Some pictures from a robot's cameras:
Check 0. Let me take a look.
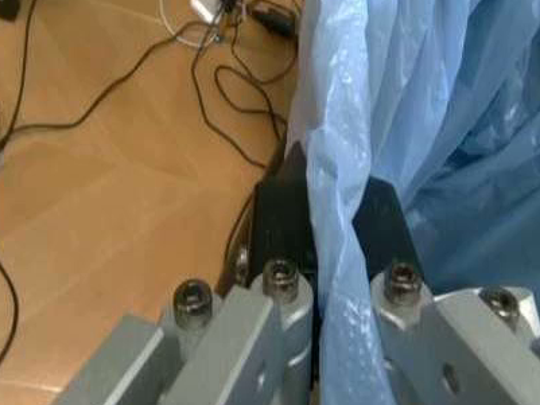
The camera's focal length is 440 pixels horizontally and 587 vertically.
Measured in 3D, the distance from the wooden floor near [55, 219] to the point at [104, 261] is 12cm.
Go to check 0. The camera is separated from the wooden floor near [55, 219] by 89cm.
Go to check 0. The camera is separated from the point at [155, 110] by 107cm.
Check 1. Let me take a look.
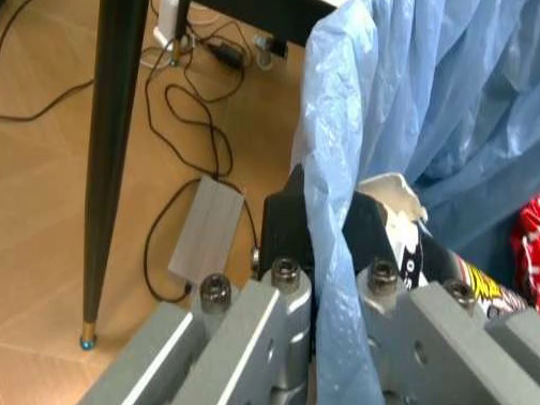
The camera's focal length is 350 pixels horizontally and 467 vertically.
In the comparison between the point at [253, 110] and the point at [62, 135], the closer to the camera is the point at [62, 135].
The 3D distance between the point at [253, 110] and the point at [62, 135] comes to 58cm.
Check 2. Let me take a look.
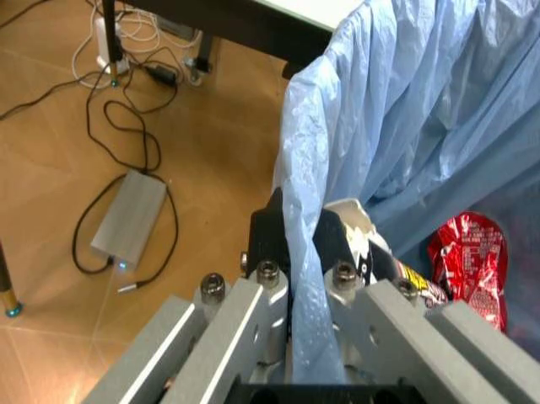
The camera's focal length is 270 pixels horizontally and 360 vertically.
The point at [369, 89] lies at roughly 15cm from the camera.
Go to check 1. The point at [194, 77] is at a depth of 121cm.
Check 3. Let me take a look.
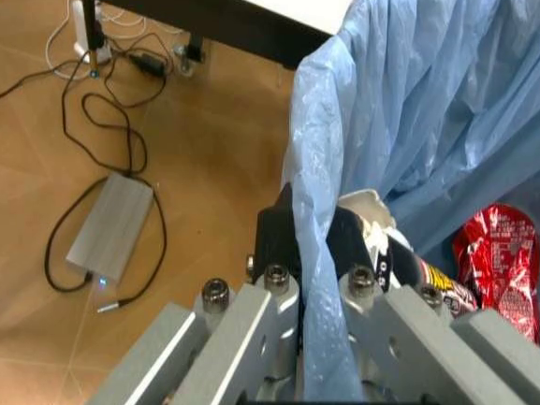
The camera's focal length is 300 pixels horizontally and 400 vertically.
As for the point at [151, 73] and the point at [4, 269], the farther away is the point at [151, 73].
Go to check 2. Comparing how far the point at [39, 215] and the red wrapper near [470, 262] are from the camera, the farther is the point at [39, 215].
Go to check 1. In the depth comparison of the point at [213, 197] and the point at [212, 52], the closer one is the point at [213, 197].
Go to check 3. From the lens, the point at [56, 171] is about 92cm away.
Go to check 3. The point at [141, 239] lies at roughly 90cm from the camera.
